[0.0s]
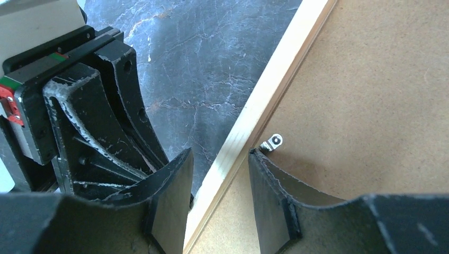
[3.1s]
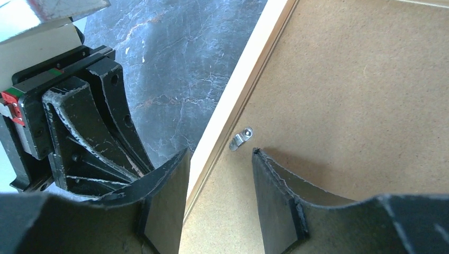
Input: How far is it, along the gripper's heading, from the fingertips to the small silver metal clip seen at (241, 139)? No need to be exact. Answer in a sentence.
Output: The approach depth from the fingertips to the small silver metal clip seen at (241, 139) is about 2 cm.
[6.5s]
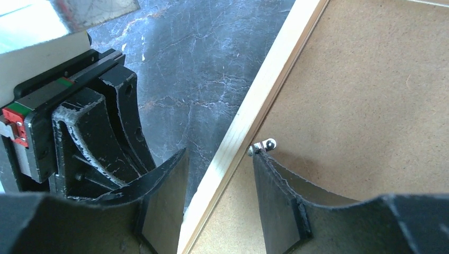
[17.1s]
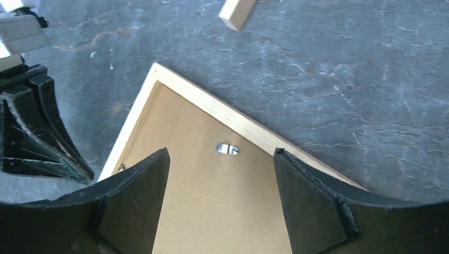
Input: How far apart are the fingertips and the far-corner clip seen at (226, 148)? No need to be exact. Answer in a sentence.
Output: Distance from the claw tips to the far-corner clip seen at (226, 148) is estimated at 6 cm.
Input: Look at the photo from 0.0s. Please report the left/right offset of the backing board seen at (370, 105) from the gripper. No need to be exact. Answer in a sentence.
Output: With respect to the gripper tips, the lateral displacement of the backing board seen at (370, 105) is 8 cm to the right.
